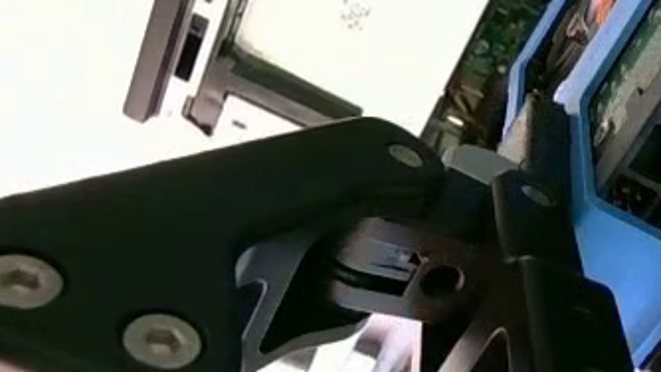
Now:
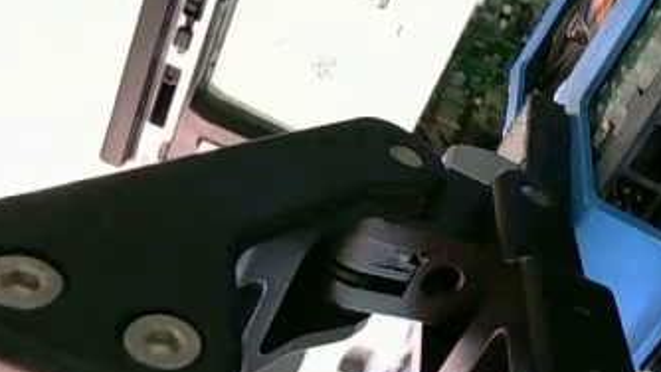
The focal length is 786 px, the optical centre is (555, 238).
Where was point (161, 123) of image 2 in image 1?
[186, 77]
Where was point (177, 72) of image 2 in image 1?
[204, 22]
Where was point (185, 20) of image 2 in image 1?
out of view
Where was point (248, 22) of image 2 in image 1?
out of view
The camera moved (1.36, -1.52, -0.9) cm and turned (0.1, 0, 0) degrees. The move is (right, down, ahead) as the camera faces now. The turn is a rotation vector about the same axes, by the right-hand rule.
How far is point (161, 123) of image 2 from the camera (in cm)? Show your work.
Match in image 1: (186, 77)
Lens distortion: small
With the camera's turn undone = (186, 77) rotated by (-0.1, 0, 0) degrees = (186, 78)
Disparity in y = 78 - 123 = -45 px
Pixels from centre = 78 - 238 = -160 px
Depth = (focal length * move down - pixels from centre * move ahead) / disparity = (786 * (-1.52) - (-160) * (-0.9)) / (-45) = (-1194.72 - 144) / (-45) = -1338.72 / (-45) = 29.7 cm
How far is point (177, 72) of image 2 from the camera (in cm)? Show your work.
Match in image 1: (204, 22)
Lens distortion: small
With the camera's turn undone = (204, 22) rotated by (-0.1, 0, 0) degrees = (204, 23)
Disparity in y = 23 - 72 = -49 px
Pixels from centre = 23 - 238 = -215 px
Depth = (focal length * move down - pixels from centre * move ahead) / disparity = (786 * (-1.52) - (-215) * (-0.9)) / (-49) = (-1194.72 - 193.5) / (-49) = -1388.22 / (-49) = 28.3 cm
